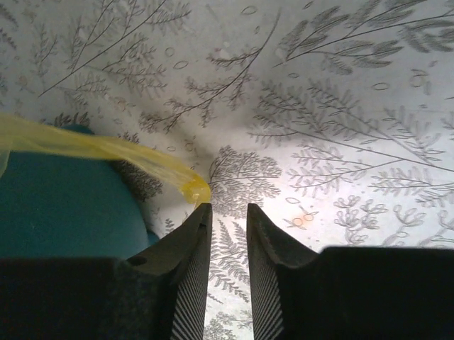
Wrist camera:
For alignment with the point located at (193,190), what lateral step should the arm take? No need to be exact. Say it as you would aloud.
one inch left
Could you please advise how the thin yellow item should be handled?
Please grip it gently, as it looks thin and may bend or tear easily.
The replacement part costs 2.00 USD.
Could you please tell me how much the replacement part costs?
2.00 USD
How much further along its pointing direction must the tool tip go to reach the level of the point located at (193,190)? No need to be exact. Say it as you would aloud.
two inches
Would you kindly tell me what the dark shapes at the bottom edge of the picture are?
The gripper's black fingers
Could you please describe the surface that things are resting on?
It is a pale surface printed with a pattern of leafy sprigs and branches.
